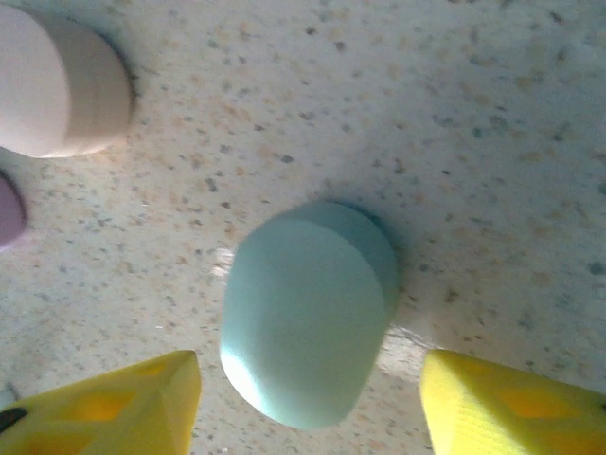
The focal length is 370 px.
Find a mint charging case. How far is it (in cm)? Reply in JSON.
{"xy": [308, 327], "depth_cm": 7.9}
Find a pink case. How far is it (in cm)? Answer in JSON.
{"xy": [57, 81], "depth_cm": 9.7}
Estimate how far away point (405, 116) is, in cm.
8.6
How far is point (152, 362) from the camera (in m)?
0.083
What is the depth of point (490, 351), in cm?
9.4
